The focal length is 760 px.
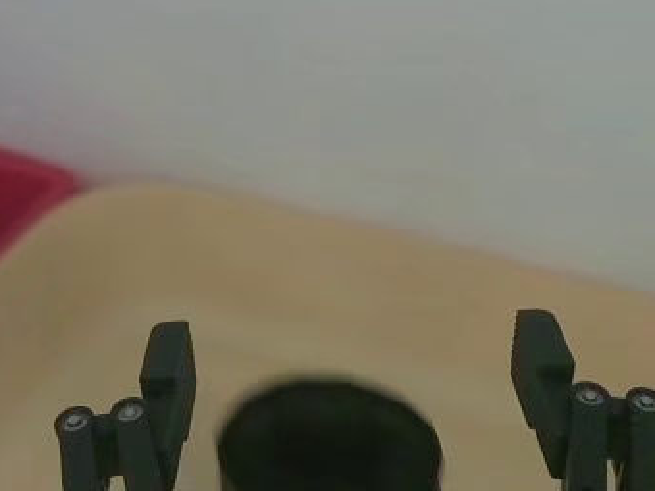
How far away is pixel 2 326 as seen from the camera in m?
0.326

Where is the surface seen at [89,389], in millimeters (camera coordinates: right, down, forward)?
(-113, 68, 362)

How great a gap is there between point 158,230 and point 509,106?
0.594 ft

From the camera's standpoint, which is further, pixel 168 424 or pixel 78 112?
pixel 78 112

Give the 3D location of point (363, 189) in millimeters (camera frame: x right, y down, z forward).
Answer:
(16, -26, 344)

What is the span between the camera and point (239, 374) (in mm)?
373

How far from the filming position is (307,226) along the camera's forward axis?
0.353 meters

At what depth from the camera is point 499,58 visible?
281 millimetres

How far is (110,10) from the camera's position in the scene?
1.084ft

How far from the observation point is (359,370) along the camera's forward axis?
1.196 feet

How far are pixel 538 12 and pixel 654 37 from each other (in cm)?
4.0

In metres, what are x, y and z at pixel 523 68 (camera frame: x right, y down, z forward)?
(0.073, -0.066, 0.279)

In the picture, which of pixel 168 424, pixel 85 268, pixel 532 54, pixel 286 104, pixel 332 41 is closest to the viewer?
pixel 168 424

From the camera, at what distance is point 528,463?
33.2 centimetres

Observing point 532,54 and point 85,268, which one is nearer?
point 532,54

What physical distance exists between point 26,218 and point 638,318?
277 mm

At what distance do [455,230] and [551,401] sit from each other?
0.623 ft

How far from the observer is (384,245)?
34.6 cm

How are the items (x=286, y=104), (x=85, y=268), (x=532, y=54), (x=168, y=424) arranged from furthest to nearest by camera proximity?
(x=85, y=268) → (x=286, y=104) → (x=532, y=54) → (x=168, y=424)

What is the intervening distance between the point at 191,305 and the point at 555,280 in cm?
18.2

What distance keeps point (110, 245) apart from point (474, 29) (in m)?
0.204

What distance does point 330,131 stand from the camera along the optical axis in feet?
1.084

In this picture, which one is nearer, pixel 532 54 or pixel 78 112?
pixel 532 54
